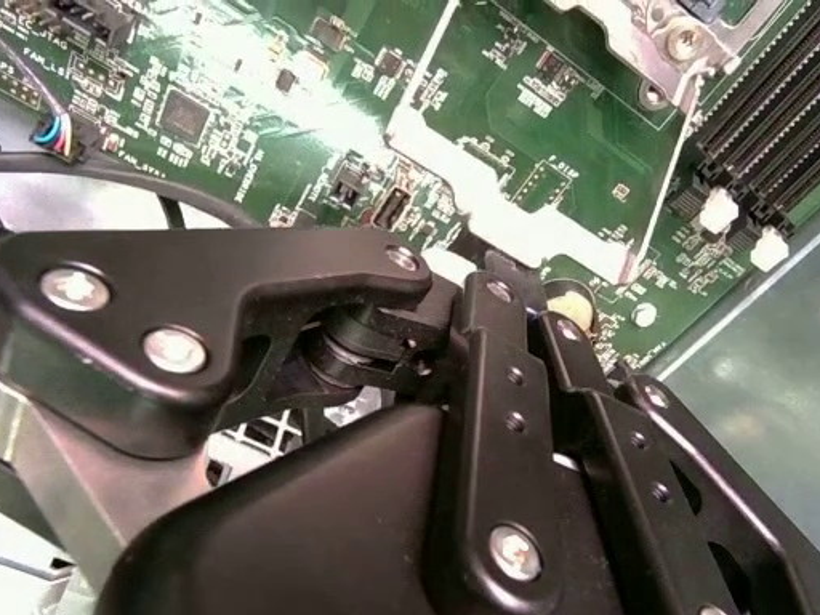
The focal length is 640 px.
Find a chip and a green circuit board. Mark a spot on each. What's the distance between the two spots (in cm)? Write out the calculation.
Chip: pixel (183, 116), depth ≈ 16.8 cm
Green circuit board: pixel (257, 103), depth ≈ 16.6 cm
Difference in the image plane ≈ 2.1 cm
Depth difference = 16.8 − 16.6 = 0.2 cm
Distance = √(difference in the image plane² + depth difference²) = √(2.1² + 0.2²) = 2.1 cm
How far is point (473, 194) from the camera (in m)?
0.179
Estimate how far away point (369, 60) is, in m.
0.159
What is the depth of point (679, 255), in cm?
19.2
